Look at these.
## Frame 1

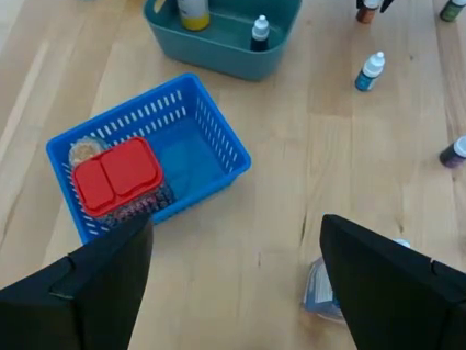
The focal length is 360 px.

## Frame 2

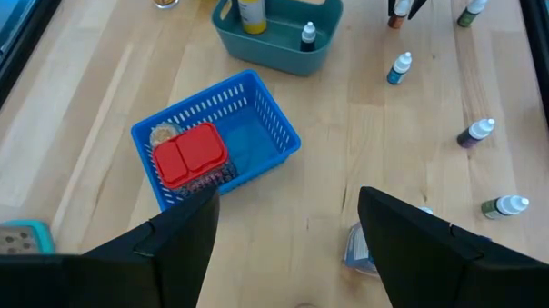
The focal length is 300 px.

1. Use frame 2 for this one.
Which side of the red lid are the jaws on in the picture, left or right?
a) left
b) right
b
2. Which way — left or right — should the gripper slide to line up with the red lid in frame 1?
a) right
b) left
b
